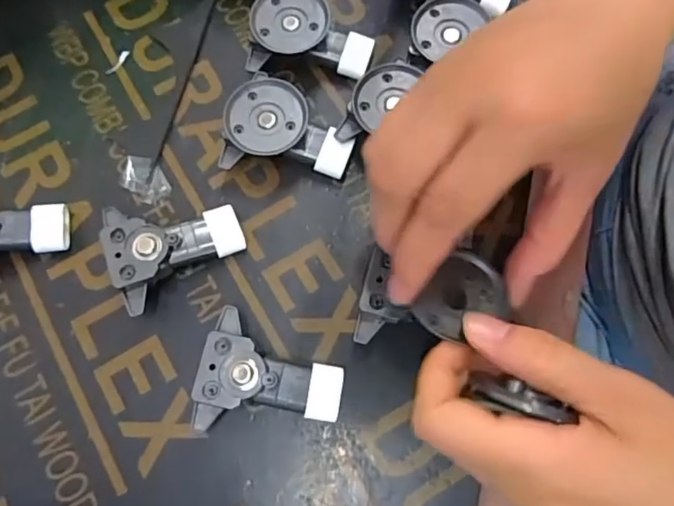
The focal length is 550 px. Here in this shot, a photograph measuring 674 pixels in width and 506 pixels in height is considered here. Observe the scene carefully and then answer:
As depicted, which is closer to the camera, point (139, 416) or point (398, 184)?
point (398, 184)

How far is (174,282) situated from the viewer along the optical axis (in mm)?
291

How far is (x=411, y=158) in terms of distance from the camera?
0.19 metres

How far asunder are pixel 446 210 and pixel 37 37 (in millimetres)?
292

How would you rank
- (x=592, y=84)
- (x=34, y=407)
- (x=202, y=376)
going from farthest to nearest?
(x=34, y=407), (x=202, y=376), (x=592, y=84)

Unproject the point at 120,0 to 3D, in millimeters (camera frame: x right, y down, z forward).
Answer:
(-135, -157, 342)

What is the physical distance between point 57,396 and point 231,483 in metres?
0.10

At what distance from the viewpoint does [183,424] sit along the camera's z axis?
270mm

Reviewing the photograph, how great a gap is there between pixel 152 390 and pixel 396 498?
0.425 feet

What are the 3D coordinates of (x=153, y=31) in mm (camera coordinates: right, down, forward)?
(-112, -135, 335)

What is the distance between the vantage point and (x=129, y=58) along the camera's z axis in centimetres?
33.1

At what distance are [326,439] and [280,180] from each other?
0.452 feet

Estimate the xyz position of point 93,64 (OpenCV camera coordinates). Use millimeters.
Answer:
(-147, -114, 331)

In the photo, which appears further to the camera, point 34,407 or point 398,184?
point 34,407

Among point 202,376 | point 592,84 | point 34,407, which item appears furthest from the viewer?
point 34,407

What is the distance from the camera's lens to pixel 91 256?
0.30 meters

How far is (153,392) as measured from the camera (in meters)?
0.28

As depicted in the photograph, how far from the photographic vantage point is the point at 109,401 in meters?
0.28

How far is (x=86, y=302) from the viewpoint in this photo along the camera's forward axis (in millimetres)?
291

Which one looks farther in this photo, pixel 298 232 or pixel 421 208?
pixel 298 232

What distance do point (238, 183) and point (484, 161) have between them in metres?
0.16

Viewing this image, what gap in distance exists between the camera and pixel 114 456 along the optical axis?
26.8cm

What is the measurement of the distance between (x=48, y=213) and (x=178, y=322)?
92 mm
